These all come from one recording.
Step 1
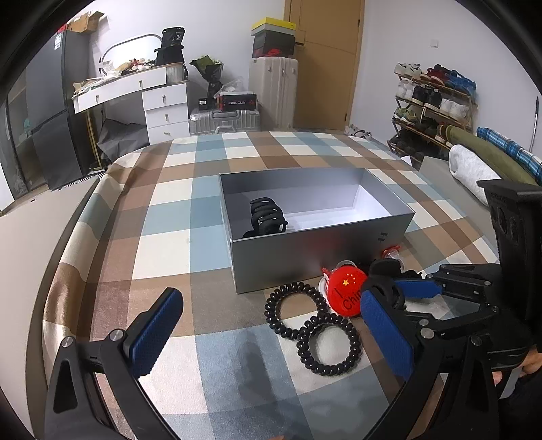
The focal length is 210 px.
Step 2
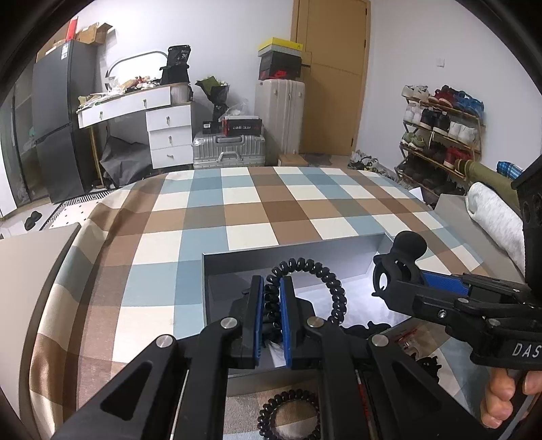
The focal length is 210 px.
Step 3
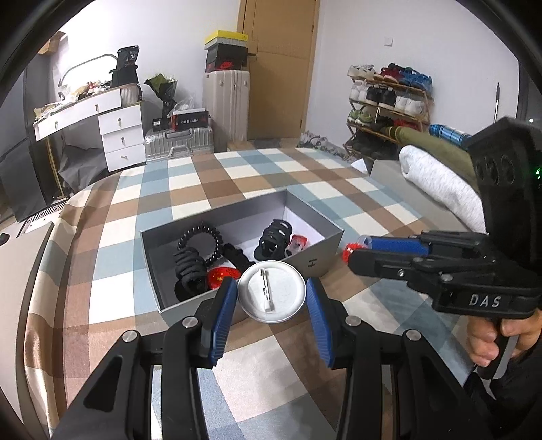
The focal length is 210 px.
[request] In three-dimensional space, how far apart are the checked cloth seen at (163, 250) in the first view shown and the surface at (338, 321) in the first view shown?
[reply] 18.2 cm.
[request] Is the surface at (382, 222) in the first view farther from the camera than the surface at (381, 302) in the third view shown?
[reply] No.
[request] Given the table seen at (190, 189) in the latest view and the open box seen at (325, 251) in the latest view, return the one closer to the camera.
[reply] The open box.
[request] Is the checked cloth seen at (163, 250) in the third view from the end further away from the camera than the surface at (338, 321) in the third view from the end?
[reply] Yes.
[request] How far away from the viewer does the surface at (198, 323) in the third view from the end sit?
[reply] 14.8 cm.
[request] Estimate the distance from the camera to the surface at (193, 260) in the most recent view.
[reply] 18.0 cm.
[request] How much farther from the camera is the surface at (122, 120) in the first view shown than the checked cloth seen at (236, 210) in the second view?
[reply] 105.5 cm.
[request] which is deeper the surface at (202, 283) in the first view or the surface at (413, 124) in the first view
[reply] The surface at (413, 124) in the first view.
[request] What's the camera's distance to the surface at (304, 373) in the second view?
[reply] 10.9 cm.
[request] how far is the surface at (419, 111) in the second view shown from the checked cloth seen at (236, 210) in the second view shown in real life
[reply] 153.0 cm.
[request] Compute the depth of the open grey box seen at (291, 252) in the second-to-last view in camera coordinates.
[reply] 17.5 cm.
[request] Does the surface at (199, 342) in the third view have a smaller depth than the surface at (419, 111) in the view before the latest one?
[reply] Yes.
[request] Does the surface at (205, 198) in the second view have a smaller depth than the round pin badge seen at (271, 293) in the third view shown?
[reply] No.
